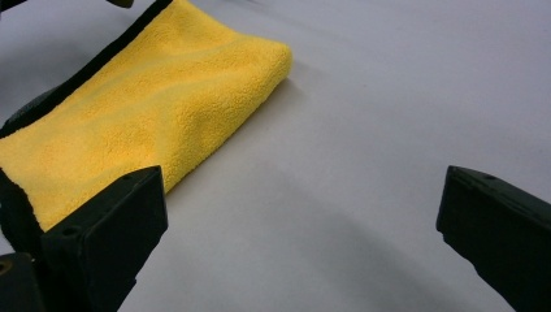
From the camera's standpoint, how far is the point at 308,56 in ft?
0.74

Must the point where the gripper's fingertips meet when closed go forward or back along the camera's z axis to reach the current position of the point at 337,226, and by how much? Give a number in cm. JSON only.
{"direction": "forward", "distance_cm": 3.2}

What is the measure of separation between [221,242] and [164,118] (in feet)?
0.27

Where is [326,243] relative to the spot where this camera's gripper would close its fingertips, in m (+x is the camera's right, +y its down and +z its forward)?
(0.017, 0.037, 0.028)

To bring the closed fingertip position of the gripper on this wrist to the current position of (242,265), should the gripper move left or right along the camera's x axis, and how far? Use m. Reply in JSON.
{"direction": "left", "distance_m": 0.025}

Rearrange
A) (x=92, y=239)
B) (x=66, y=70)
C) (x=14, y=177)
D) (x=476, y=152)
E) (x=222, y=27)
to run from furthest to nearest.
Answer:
(x=66, y=70), (x=222, y=27), (x=14, y=177), (x=476, y=152), (x=92, y=239)

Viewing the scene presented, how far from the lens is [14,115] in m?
0.22

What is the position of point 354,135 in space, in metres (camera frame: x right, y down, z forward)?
(0.049, -0.012, 0.174)

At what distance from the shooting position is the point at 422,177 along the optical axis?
151 millimetres

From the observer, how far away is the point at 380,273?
0.13 metres

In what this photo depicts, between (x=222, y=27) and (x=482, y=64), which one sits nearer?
(x=482, y=64)

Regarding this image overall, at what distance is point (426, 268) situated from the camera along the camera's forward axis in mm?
127

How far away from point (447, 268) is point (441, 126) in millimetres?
83

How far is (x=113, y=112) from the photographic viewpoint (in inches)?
7.65

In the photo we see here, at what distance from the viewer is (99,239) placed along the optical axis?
62 mm

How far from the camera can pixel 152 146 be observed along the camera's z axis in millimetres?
171

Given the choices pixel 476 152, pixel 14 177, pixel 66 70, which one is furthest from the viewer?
pixel 66 70

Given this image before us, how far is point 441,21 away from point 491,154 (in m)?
0.13

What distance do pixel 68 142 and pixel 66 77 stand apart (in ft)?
0.41

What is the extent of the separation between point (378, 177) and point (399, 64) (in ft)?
0.32

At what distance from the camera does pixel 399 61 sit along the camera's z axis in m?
0.20

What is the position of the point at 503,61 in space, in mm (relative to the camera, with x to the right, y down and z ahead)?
(153, -63, 187)

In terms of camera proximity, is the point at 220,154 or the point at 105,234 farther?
the point at 220,154

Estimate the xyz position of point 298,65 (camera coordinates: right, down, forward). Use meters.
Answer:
(0.018, -0.070, 0.221)

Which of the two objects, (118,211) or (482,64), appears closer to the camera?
(118,211)

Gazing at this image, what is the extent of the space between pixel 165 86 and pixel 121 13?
0.667 ft

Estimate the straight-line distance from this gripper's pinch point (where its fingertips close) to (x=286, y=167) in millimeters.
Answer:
58
